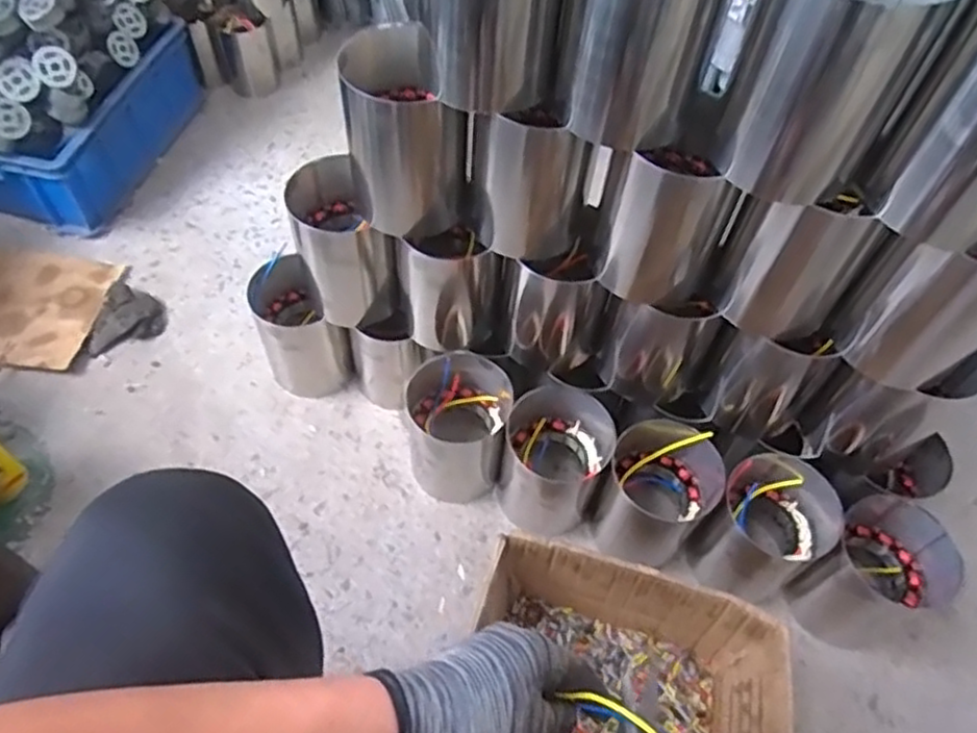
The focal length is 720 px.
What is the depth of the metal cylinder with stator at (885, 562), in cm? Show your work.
Opposite edges: (929, 512), (825, 642)
Physical span ≈ 18.9 cm
Span in pixels = sqrt((929 - 825)^2 + (642 - 512)^2) = 166 px
Depth = focal length * physical span / span in pixels = 720 * 18.9 / 166 = 82.0 cm
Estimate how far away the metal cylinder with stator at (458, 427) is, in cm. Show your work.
Opposite edges: (457, 351), (457, 503)
Physical span ≈ 18.8 cm
Span in pixels = 503 - 351 = 152 px
Depth = focal length * physical span / span in pixels = 720 * 18.8 / 152 = 89.1 cm
